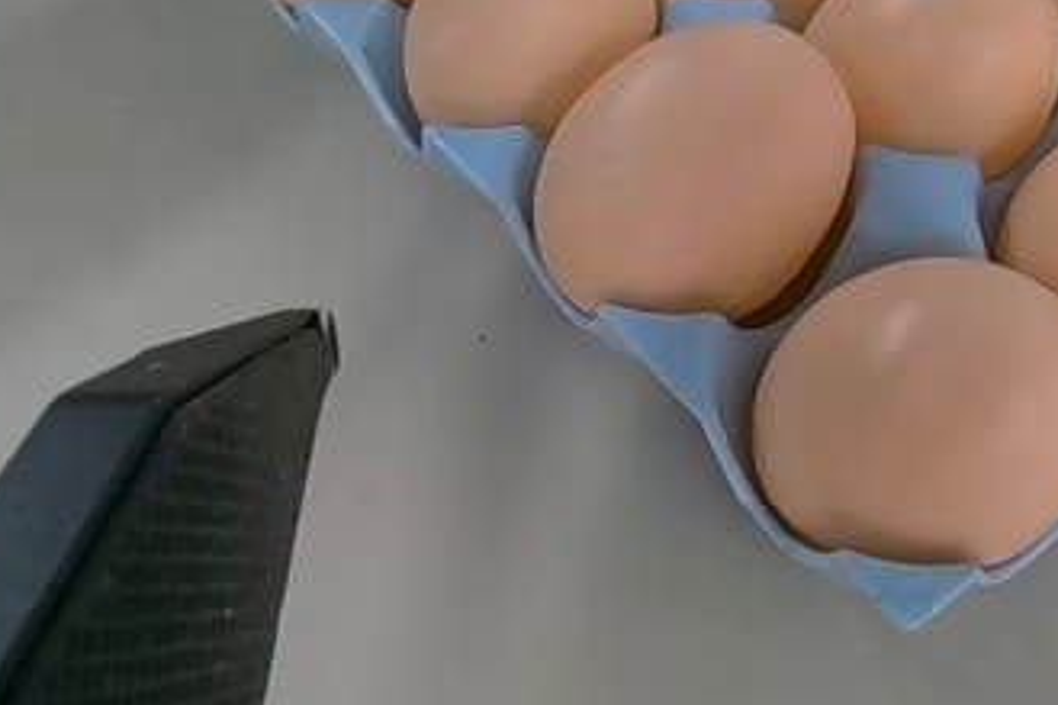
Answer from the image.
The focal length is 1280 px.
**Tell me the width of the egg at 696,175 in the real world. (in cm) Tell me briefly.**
Width-wise, the egg at 696,175 comes in at 4.3 cm.

